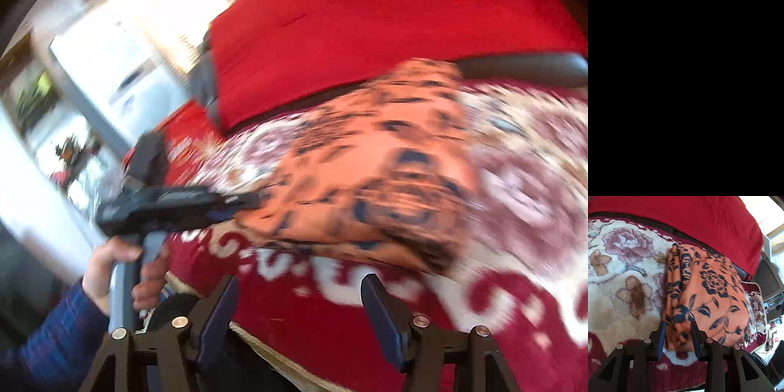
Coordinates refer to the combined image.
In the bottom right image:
The orange cloth @ 711,292 vs the plush floral blanket @ 617,286: is the first one nearer the camera? -> no
Please identify which of pixel 624,316 and pixel 684,234 is nearest the camera. -> pixel 624,316
Need to know the nearer one: pixel 715,295 or pixel 752,312. -> pixel 715,295
Depth to pixel 733,342, please. -> 5.2 in
